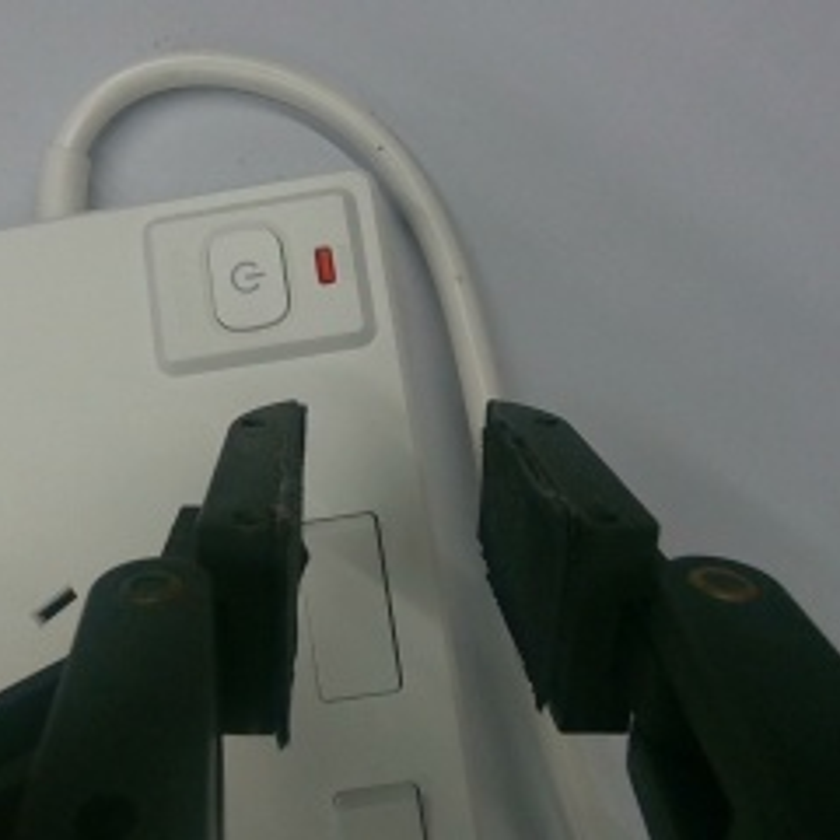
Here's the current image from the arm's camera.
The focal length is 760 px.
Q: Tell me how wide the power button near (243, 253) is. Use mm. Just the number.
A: 13
